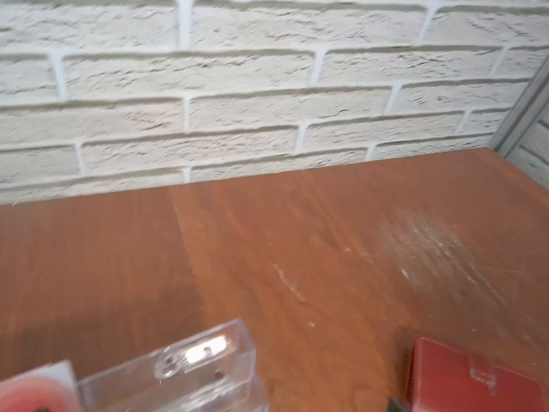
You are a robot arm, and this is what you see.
When the surface at [176, 325] and the surface at [146, 195] are compared by camera distance, the farther is the surface at [146, 195].
The real-world distance between the surface at [538, 114] and the surface at [378, 158] is approximately 280 millimetres.
The surface at [530, 330] is at a depth of 398 millimetres.
When the surface at [538, 114] and the surface at [219, 218] are compared by distance to the camera, the closer is the surface at [219, 218].
Of the surface at [119, 154] and the surface at [378, 158], the more remote from the camera is the surface at [378, 158].
